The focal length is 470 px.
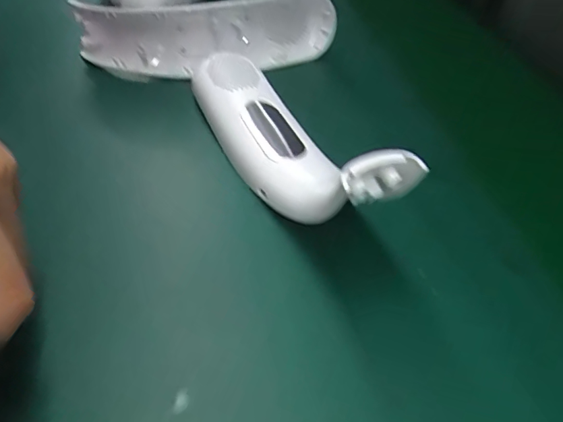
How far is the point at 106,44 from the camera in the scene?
1.159ft

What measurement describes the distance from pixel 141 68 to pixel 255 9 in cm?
9.7

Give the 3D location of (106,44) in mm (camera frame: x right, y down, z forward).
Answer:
(-131, -125, 353)

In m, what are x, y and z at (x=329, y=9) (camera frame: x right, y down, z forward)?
(0.039, -0.165, 0.386)

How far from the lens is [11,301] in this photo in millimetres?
165

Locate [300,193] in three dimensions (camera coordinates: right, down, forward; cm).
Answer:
(1.0, -0.9, 24.7)

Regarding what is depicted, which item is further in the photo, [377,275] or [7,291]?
[377,275]

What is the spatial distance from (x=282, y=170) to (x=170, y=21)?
16.4 centimetres

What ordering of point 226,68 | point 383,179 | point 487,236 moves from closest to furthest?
point 383,179
point 487,236
point 226,68

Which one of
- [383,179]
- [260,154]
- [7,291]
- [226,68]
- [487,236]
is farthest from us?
[226,68]

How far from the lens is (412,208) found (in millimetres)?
266

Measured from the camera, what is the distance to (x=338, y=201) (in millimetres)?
199

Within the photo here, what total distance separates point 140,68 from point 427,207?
23.5cm

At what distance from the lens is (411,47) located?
539mm

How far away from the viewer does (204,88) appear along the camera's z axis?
0.322m

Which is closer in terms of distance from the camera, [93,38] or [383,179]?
[383,179]

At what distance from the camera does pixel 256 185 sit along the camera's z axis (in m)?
0.272

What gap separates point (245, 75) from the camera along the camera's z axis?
342mm

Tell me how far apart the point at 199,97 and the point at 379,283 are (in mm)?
177

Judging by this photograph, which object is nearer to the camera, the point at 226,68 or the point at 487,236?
the point at 487,236

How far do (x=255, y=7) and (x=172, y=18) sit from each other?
62 mm

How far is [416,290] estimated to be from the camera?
0.249 metres

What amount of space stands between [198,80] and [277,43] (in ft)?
0.306
